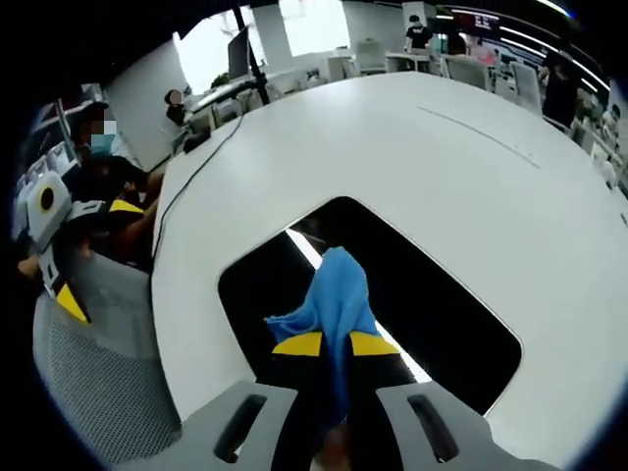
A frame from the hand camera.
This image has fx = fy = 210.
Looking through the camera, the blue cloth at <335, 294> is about 110 mm away.
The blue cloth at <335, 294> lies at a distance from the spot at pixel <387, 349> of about 42 mm.
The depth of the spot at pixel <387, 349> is 82 mm.
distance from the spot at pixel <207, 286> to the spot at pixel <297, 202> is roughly 125 mm
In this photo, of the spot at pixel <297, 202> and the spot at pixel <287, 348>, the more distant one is the spot at pixel <297, 202>.
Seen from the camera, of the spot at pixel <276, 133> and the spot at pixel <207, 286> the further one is the spot at pixel <276, 133>.
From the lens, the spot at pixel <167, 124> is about 1474 mm away.
